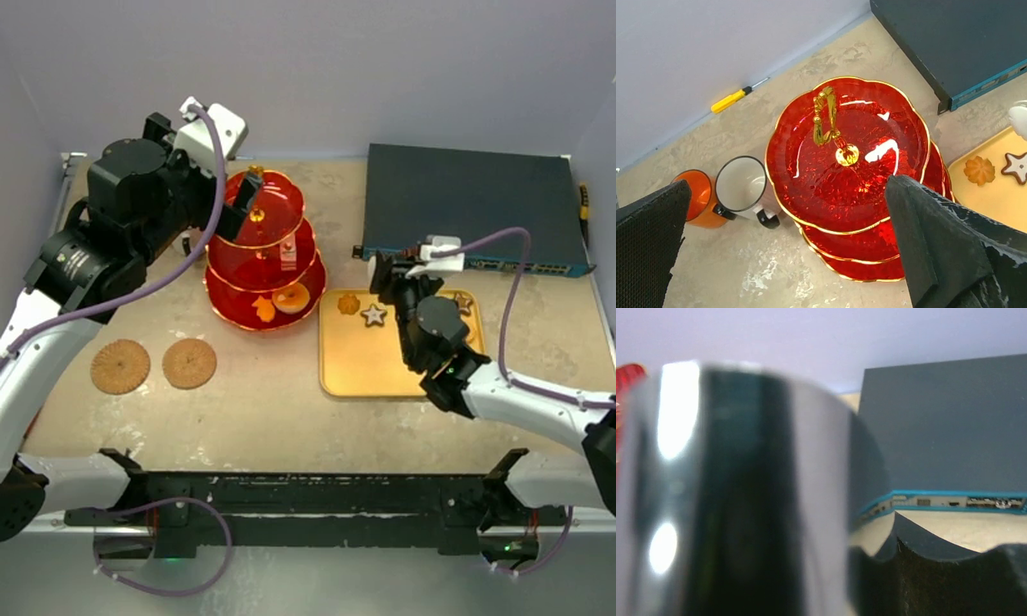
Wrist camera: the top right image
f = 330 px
How far must the arm move sideways so the gripper is aligned with the white mug at (741, 185)?
=> 0.11 meters to the left.
Approach-axis distance from fingertips to the gold handle at (826, 115), please.
=> About 0.16 meters.
Camera view: the gold handle at (826, 115) left or right of the gripper?
=> Right.
How far should the end effector advance along its axis to be level with the white mug at (741, 185)?
=> About 0.22 meters.
